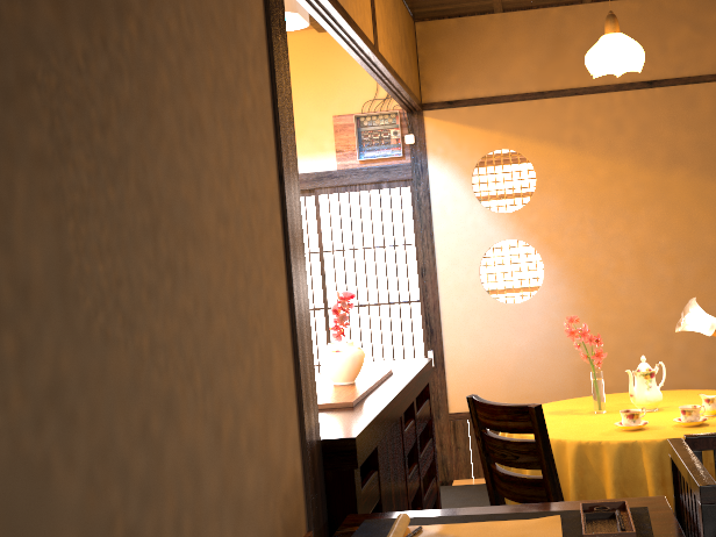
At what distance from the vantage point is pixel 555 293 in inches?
262

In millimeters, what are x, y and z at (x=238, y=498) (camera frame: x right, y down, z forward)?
(-259, 502, 2294)

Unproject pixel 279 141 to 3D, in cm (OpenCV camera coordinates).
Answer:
(-22, -35, 288)

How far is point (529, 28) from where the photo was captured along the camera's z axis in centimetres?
664

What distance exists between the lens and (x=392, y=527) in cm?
260

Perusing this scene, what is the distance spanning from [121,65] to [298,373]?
126 cm

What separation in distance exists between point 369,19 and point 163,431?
325cm

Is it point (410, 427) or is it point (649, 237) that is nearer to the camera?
point (410, 427)

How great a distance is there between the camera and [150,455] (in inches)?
71.9

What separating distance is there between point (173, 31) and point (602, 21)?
196 inches

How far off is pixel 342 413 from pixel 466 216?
3.38m

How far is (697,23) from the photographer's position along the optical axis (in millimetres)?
6454

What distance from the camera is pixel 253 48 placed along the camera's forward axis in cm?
273

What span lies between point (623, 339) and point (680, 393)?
1542 millimetres

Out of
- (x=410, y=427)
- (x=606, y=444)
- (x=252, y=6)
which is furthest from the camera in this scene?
(x=410, y=427)

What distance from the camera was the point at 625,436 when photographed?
4085 millimetres

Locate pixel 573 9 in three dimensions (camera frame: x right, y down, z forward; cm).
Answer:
(140, -168, 659)

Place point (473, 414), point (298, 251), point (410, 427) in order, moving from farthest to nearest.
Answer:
point (410, 427) > point (473, 414) > point (298, 251)

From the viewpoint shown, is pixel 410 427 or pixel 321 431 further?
pixel 410 427

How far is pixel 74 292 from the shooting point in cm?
159

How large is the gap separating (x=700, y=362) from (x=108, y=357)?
18.0 ft

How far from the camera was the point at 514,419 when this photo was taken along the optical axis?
350 centimetres

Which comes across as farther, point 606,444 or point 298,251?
point 606,444
